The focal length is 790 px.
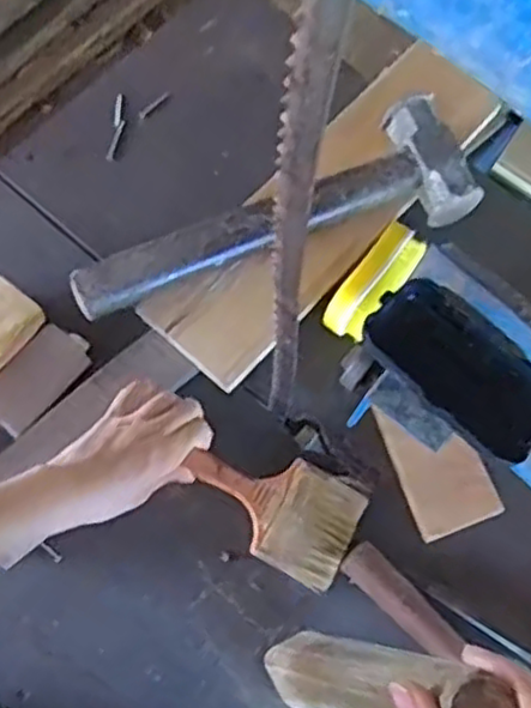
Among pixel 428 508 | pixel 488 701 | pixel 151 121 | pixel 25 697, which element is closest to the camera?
pixel 488 701

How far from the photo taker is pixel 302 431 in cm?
68.5

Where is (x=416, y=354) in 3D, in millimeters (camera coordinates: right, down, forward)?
(81, 1, 426)

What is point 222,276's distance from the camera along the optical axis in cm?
67.3

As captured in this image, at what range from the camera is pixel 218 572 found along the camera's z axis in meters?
0.630

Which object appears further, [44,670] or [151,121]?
[151,121]

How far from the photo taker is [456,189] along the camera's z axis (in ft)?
2.309

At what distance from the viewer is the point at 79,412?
0.669 meters

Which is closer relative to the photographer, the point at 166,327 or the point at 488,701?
the point at 488,701

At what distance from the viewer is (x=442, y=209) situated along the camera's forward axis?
711mm

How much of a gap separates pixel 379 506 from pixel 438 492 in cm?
5.2

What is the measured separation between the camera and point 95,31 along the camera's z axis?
61.83 inches

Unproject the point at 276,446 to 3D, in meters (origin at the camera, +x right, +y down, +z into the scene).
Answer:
(0.009, 0.082, 0.686)

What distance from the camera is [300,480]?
0.651 m

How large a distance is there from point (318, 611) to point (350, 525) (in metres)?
0.077

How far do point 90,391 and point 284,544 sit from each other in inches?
8.20

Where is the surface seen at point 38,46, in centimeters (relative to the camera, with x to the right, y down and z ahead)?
(-41.1, -55.1, 152.5)

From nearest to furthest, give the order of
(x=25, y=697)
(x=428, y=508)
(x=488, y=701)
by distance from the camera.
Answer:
(x=488, y=701) < (x=25, y=697) < (x=428, y=508)

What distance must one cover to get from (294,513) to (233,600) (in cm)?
8.7

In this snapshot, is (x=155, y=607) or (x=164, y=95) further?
(x=164, y=95)

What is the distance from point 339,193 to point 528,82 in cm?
49.3

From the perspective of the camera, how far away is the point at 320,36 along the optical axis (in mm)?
242

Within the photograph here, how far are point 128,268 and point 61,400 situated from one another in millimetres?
123
